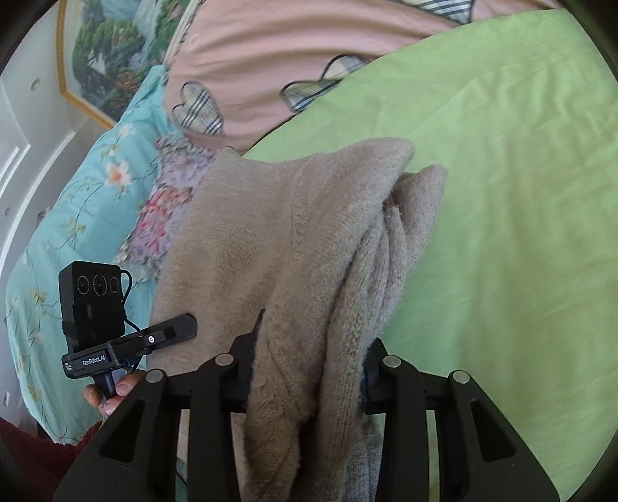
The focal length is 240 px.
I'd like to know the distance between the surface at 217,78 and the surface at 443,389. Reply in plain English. The actual distance between the surface at 217,78 and the surface at 443,389 is close to 58.6 cm.
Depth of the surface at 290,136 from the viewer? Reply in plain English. The distance between the lens and the surface at 290,136 is 41.7 cm.
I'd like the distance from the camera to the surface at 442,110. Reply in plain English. The estimated depth of the surface at 442,110 from the camera is 18.9 cm.
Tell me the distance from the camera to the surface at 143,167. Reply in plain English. From the viewpoint of this photo, the surface at 143,167 is 56.1 cm away.
